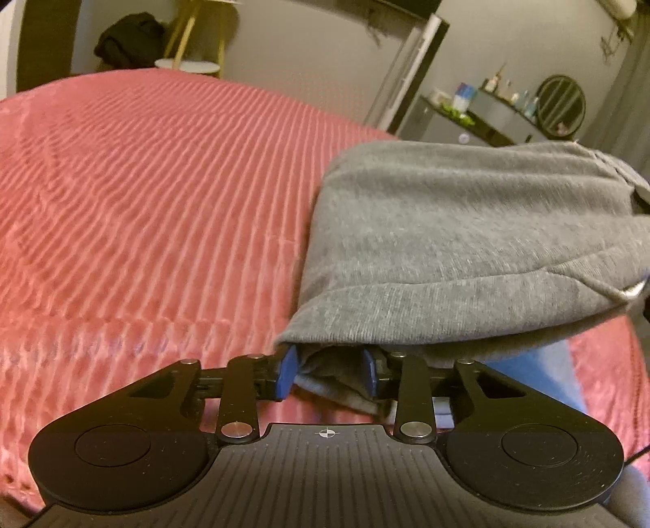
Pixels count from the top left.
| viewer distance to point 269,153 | 35.2 cm |
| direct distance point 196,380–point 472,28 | 194.2 cm |
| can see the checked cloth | No |
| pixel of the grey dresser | 487,126 |
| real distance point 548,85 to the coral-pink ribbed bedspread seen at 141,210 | 213.2 cm |
